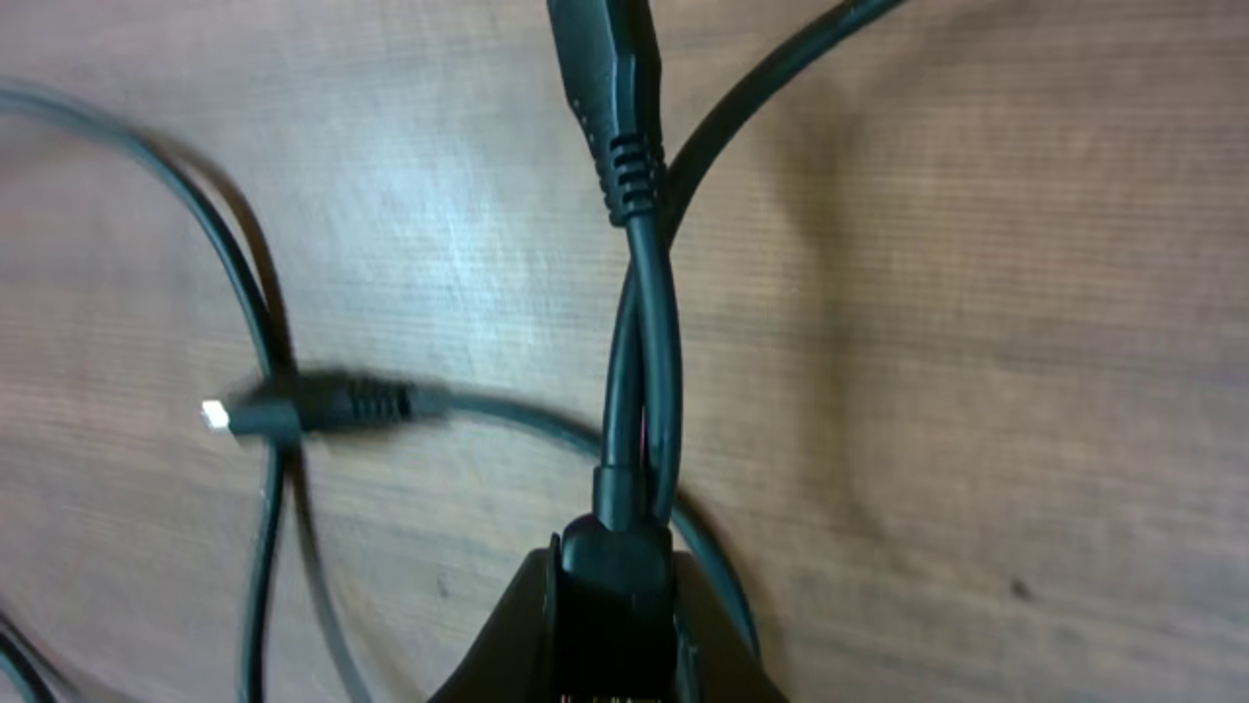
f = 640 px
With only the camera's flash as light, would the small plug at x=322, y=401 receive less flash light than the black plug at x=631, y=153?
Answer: yes
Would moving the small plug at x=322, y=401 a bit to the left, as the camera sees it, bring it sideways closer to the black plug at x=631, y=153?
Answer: no
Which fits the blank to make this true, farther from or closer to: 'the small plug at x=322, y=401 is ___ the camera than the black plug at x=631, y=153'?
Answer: farther from
